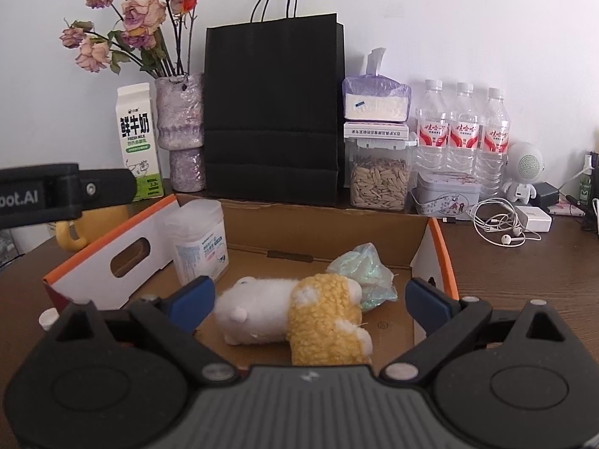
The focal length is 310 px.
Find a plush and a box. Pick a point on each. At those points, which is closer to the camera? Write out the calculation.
Plush: pixel (325, 334), depth: about 19.8 cm
Box: pixel (442, 193), depth: about 47.7 cm
Compare the depths: 19.8 < 47.7
Closer: plush
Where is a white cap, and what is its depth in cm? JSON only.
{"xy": [430, 83], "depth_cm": 50.9}
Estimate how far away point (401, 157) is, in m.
0.49
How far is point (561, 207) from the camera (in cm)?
49.7
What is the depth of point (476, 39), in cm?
48.2
